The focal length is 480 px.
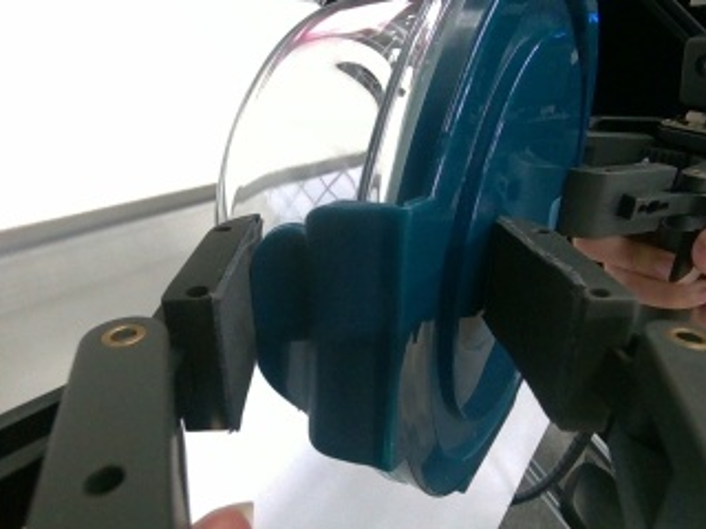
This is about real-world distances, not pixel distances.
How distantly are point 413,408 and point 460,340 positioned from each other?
0.021 meters

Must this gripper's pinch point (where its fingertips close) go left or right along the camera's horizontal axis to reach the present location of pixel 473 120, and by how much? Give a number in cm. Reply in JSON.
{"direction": "right", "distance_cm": 2.0}

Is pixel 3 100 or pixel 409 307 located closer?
pixel 409 307

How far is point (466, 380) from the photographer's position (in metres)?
0.123

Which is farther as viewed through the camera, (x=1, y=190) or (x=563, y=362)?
(x=1, y=190)

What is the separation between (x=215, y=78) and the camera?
54.5cm

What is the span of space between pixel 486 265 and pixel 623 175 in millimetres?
87

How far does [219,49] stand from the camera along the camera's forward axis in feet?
1.838

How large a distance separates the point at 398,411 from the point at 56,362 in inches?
11.65

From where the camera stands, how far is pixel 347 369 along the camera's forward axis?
0.093 m

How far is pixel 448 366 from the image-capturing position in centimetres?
10.8

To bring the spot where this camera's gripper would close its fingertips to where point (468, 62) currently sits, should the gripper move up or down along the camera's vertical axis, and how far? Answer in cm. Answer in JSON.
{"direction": "up", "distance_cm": 3.3}

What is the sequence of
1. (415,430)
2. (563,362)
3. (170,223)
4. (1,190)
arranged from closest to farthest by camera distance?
(563,362)
(415,430)
(1,190)
(170,223)

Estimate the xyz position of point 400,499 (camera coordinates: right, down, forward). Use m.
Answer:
(0.041, 0.202, 0.410)

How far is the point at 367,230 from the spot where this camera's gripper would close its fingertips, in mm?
23

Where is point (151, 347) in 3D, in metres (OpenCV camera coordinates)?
(-0.030, 0.012, 0.070)

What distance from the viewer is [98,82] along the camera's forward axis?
0.444m

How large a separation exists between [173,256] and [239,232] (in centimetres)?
33.2

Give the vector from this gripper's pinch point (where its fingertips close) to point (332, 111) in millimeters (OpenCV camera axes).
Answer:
(-8, -32, 6)

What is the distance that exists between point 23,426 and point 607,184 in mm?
171

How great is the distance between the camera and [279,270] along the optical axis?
0.319 ft

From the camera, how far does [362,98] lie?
10.6 cm

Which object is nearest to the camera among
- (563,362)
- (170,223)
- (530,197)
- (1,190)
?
(563,362)

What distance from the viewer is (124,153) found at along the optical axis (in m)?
0.436

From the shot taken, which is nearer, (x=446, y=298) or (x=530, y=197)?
(x=446, y=298)

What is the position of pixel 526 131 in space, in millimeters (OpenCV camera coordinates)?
(44, -34, 121)

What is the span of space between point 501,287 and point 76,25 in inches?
19.99
